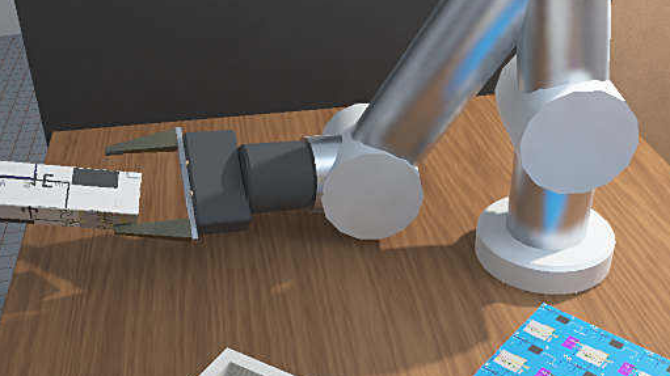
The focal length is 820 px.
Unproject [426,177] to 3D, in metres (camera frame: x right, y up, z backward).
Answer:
(0.109, 0.013, -0.974)

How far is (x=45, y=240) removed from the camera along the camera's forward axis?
2.867ft

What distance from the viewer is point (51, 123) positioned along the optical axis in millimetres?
1080

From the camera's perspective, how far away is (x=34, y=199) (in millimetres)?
741

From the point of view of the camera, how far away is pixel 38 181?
750 mm

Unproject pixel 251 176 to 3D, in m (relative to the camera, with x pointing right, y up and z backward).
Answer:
(-0.081, 0.012, -0.792)

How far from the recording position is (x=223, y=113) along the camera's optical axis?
111.2 centimetres

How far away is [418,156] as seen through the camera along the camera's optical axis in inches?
31.69

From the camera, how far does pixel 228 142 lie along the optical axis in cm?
82.4

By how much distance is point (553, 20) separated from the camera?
669mm

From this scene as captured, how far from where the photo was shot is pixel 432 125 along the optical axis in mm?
771

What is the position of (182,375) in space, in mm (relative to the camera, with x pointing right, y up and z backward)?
(-130, -161, -700)
